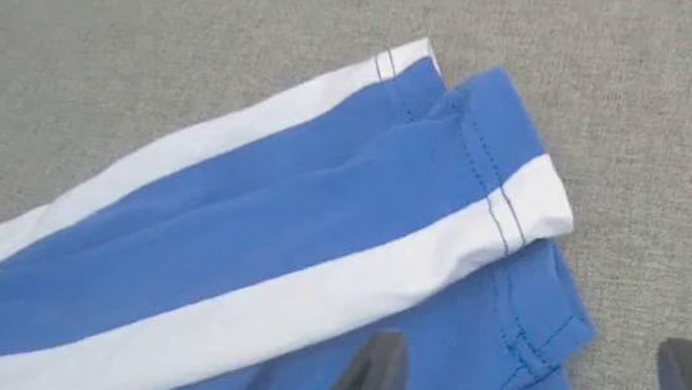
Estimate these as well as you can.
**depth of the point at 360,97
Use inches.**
The depth is 8.6 in.

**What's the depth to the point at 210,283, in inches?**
7.5 in.

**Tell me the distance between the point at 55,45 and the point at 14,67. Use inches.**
That's roughly 0.8 in.

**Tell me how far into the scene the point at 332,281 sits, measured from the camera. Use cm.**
I'd say 17.6 cm.

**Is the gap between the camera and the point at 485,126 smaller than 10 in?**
Yep

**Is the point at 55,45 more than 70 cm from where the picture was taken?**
Nope

